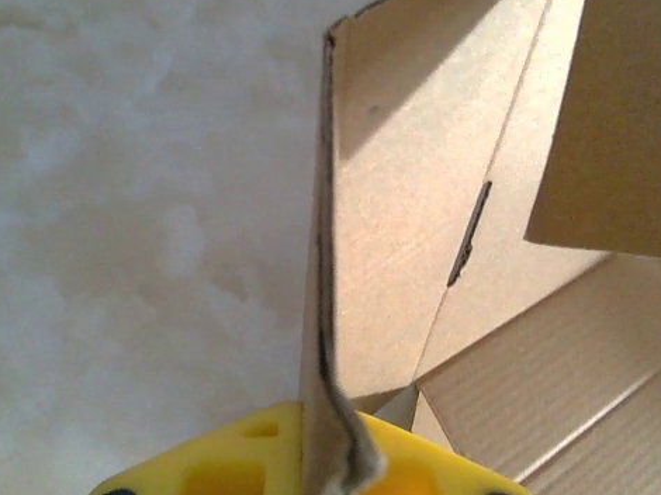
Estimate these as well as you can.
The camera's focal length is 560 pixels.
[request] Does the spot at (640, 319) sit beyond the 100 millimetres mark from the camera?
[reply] Yes.
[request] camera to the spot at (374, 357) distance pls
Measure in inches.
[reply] 5.9 inches.
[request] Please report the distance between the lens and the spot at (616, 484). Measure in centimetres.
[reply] 20.3 centimetres.
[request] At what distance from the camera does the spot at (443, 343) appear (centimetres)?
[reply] 18.9 centimetres.
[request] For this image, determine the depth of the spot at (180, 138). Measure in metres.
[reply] 0.203 metres.
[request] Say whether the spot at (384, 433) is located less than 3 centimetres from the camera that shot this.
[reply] No.
